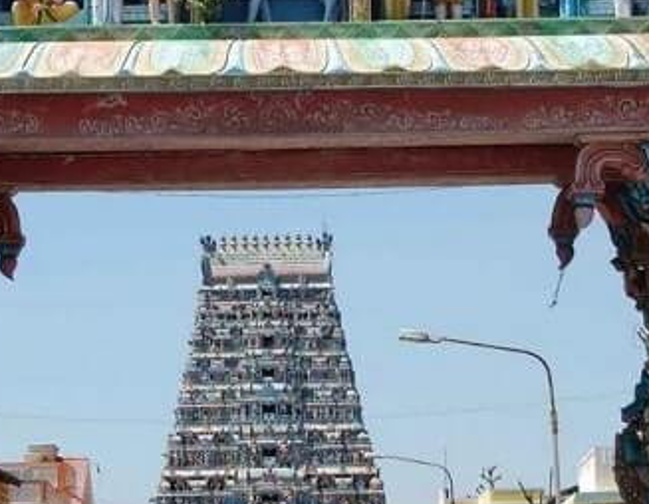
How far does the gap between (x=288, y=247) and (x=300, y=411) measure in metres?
6.26

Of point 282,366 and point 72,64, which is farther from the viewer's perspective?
point 282,366

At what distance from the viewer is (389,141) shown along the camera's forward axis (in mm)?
18459

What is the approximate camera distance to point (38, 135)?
719 inches

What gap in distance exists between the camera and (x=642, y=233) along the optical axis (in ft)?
62.7

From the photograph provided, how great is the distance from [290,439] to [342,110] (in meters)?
52.8

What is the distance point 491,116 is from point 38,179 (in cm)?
422

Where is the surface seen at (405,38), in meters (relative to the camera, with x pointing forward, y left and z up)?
(18.41, -0.68, 1.77)

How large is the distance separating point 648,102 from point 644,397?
2.45 meters

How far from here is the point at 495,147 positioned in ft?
64.2

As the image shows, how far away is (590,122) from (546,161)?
1.50m

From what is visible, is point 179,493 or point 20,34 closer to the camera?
point 20,34

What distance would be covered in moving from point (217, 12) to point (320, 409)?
5342cm

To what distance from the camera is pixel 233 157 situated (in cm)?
1988

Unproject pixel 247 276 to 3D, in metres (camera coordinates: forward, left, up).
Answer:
(72.99, 2.54, -0.81)

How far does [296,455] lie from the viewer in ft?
232

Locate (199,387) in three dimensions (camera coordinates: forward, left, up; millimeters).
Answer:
(71539, 4021, -4367)

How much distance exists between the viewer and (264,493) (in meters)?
70.6

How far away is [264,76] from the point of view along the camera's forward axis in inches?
703

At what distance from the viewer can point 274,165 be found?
65.4ft

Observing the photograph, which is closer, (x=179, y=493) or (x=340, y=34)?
(x=340, y=34)
